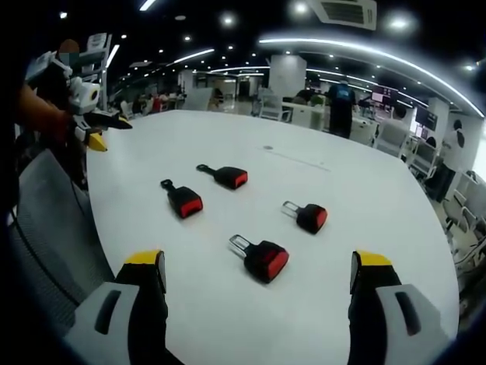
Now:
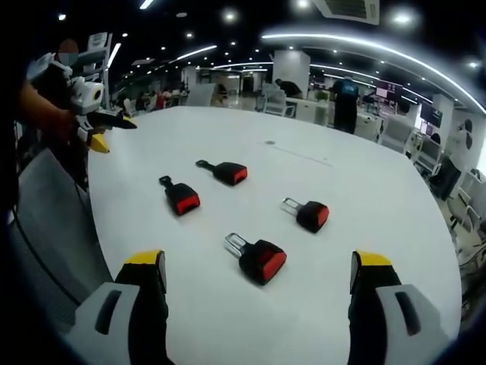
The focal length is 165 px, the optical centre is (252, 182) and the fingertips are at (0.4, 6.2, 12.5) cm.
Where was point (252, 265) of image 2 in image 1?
[257, 265]
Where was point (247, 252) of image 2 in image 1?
[252, 253]
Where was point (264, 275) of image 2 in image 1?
[269, 273]
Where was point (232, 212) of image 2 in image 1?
[235, 215]
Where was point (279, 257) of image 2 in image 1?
[282, 256]
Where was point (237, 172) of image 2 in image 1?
[238, 176]
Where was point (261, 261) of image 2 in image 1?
[266, 261]
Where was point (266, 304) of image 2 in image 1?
[267, 304]
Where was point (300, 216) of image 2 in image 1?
[300, 218]
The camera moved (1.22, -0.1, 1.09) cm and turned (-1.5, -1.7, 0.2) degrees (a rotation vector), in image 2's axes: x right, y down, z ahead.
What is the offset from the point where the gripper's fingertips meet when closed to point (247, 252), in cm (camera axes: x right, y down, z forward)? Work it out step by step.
Match in image 1: (252, 253)
Lens distortion: small
With the camera's turn undone = (252, 253) rotated by (1.5, 1.7, -0.2) degrees = (257, 248)
Disparity in x = 257 − 247 = 10 px
Pixels from centre = 257 − 252 = 5 px
Depth = (focal length × move right − pixels from centre × move ahead) / disparity = (165 × 1.22 − 5 × 1.09) / 10 = (201.3 − 5.45) / 10 = 195.85 / 10 = 19.6 cm
Right of the camera ≈ -0.6 cm
Down from the camera ≈ 8.9 cm
Offset = (right, down, depth) − fingertips = (-0.6, 8.9, 19.6) − (0.4, 6.2, 12.5) = (-1.0, 2.7, 7.1) cm
Between the fingers? no
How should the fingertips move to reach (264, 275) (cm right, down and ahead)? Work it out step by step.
Match in image 1: (269, 273)
Lens distortion: noticeable, but triangulation still works here
With the camera's turn undone = (269, 273) rotated by (1.5, 1.7, -0.2) degrees = (274, 268)
Disparity in x = 274 − 264 = 10 px
Pixels from centre = 274 − 252 = 22 px
Depth = (focal length × move right − pixels from centre × move ahead) / disparity = (165 × 1.22 − 22 × 1.09) / 10 = (201.3 − 23.98) / 10 = 177.32 / 10 = 17.7 cm
Right of the camera ≈ 1.5 cm
Down from the camera ≈ 11.2 cm
Offset = (right, down, depth) − fingertips = (1.5, 11.2, 17.7) − (0.4, 6.2, 12.5) = (1.1, 5.0, 5.2) cm
Between the fingers? no
